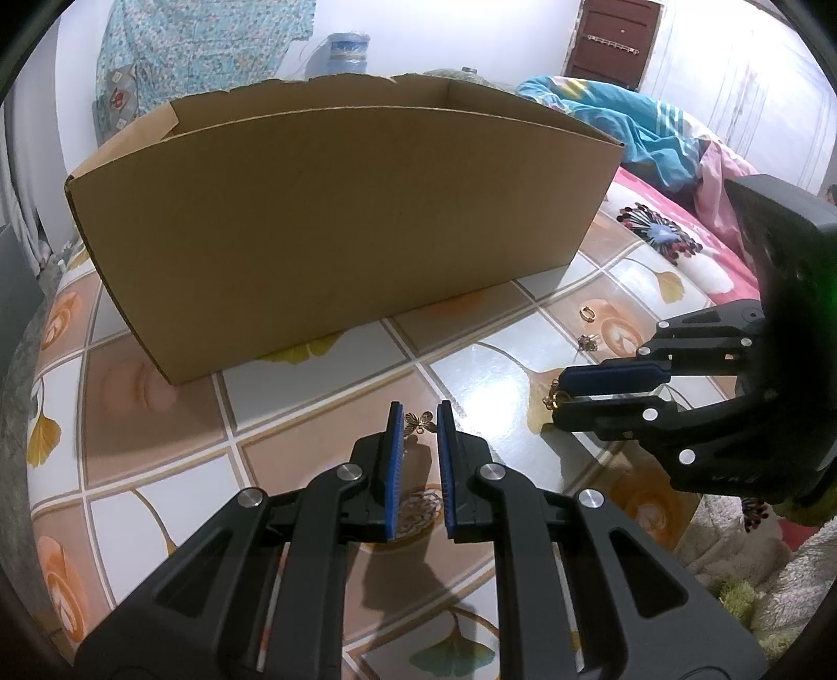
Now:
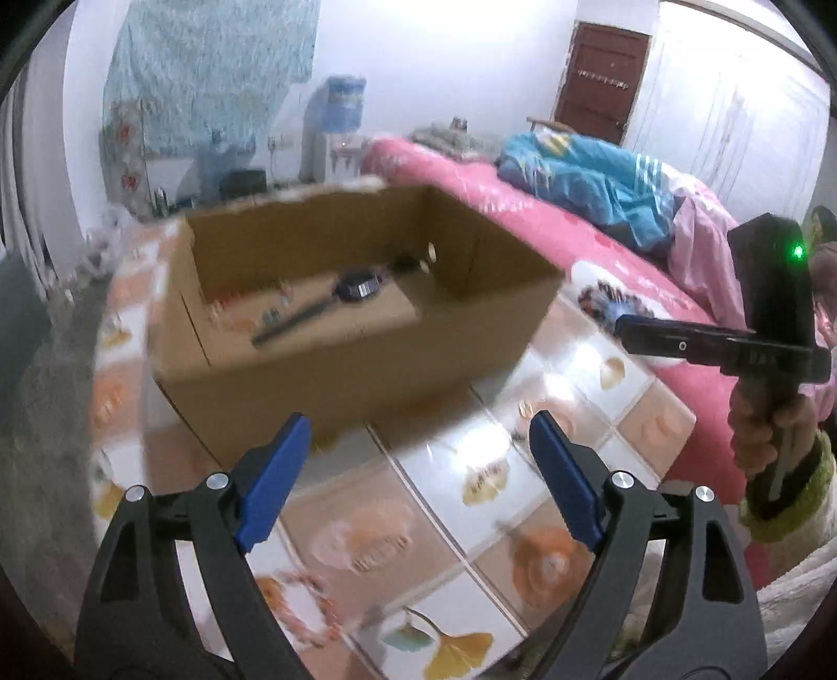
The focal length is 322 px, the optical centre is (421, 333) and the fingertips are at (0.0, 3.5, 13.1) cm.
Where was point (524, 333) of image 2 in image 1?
[581, 214]
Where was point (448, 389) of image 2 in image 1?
[488, 282]
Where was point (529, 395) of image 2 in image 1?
[588, 299]
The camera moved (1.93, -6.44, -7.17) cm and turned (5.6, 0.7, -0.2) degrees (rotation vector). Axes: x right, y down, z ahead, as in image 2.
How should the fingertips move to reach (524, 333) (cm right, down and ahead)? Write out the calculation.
Match in image 1: (581, 214)
Lens distortion: too large to triangulate
Depth by eye ≈ 28.0 cm
Right of the camera ≈ 9.3 cm
Down from the camera ≈ 0.1 cm
From the fingertips = (right, down, depth) - fingertips = (9.3, 0.1, 28.0) - (0.0, 3.5, 13.1) = (9.3, -3.4, 14.9) cm
If I closed now, would that point be between the fingertips? no
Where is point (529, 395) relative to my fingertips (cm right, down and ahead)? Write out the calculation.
Match in image 1: (588, 299)
Lens distortion: too large to triangulate
Depth by eye ≈ 29.5 cm
Right of the camera ≈ 10.4 cm
Down from the camera ≈ 6.0 cm
From the fingertips = (right, down, depth) - fingertips = (10.4, 6.0, 29.5) - (0.0, 3.5, 13.1) = (10.4, 2.5, 16.4) cm
If I closed now, would that point be between the fingertips? no
